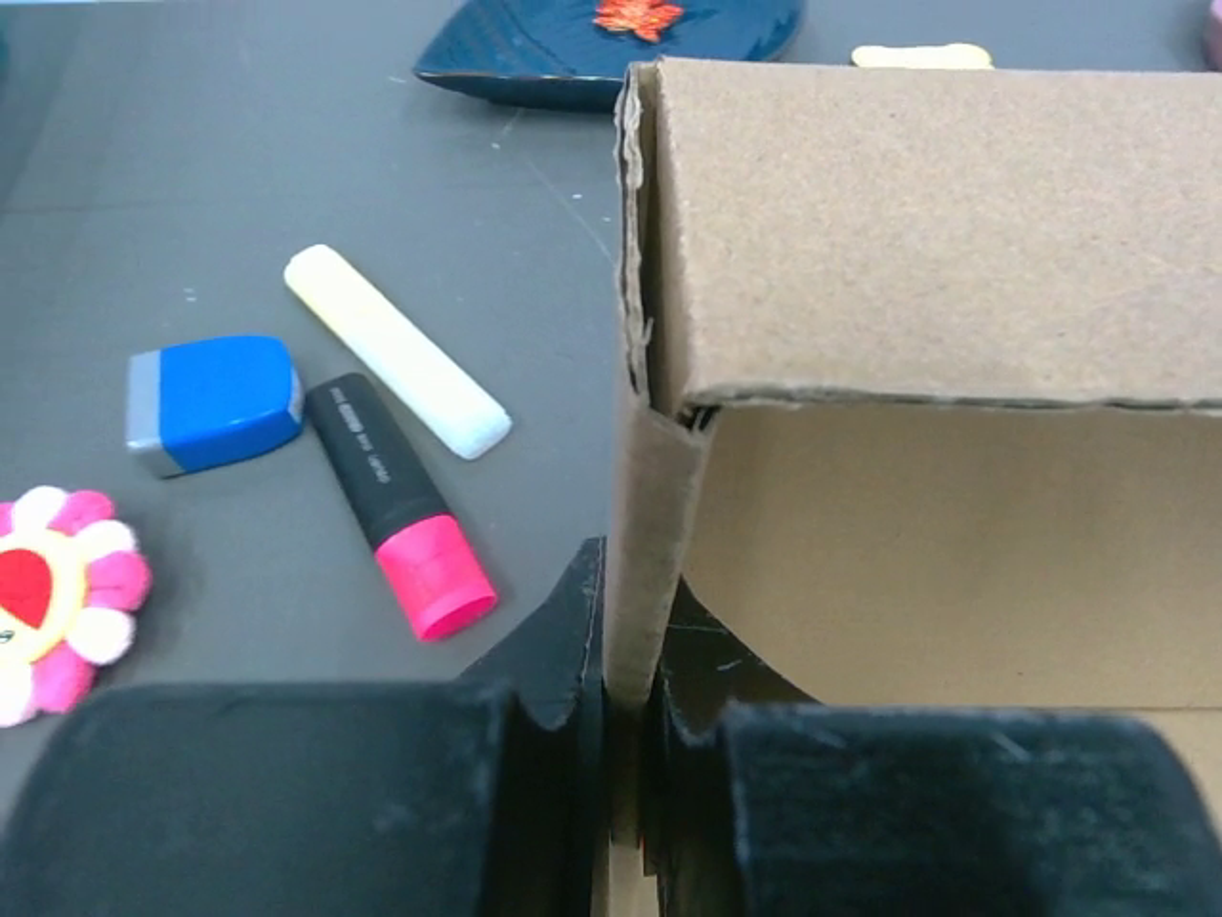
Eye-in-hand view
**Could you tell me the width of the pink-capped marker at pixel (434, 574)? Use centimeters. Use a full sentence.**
The span of the pink-capped marker at pixel (434, 574) from edge to edge is 2.6 centimeters.

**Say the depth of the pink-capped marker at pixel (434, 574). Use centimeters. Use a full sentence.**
From the lens, the pink-capped marker at pixel (434, 574) is about 22.4 centimeters away.

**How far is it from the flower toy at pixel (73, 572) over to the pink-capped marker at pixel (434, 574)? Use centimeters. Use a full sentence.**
The flower toy at pixel (73, 572) and the pink-capped marker at pixel (434, 574) are 10.4 centimeters apart.

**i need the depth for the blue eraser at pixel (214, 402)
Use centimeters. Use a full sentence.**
From the viewpoint of this photo, the blue eraser at pixel (214, 402) is 25.0 centimeters away.

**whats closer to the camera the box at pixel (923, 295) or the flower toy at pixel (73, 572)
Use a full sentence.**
Of the box at pixel (923, 295) and the flower toy at pixel (73, 572), the one in front from the camera's view is the box.

